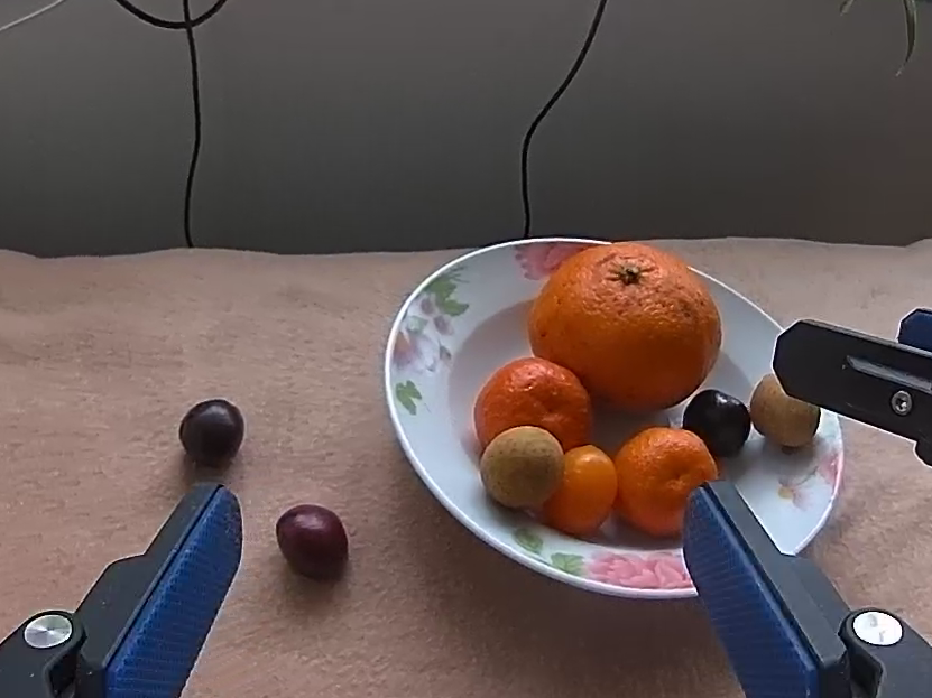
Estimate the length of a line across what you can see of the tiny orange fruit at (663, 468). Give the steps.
Real size ≈ 3.6 cm
Endpoints: (629, 523), (688, 431)
Size in the image = sqrt((688 - 629)^2 + (523 - 431)^2) = 109 px
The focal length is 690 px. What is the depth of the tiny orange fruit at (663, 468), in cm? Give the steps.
Depth = focal length * real size / size in the image = 690 * 3.6 / 109 = 22.8 cm
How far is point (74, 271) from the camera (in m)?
0.30
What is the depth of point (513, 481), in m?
0.20
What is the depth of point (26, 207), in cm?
41.5
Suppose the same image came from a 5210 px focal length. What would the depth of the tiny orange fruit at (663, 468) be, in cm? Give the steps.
Depth = focal length * real size / size in the image = 5210 * 3.6 / 109 = 172.1 cm
